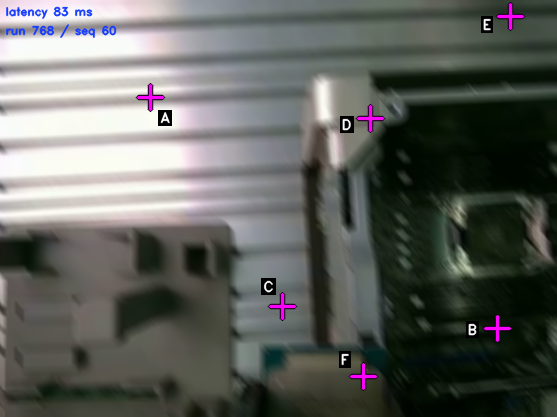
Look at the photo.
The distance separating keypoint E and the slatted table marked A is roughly three hundred eighty-one millimetres.
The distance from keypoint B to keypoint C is two hundred six millimetres.
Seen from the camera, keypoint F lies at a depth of one hundred forty-five millimetres.
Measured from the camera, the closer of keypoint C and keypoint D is keypoint D.
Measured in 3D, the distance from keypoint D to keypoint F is one hundred sixty-five millimetres.
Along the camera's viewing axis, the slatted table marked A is four hundred forty-one millimetres out.
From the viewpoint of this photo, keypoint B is three hundred eighty-eight millimetres away.
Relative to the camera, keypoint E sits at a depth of four hundred forty millimetres.
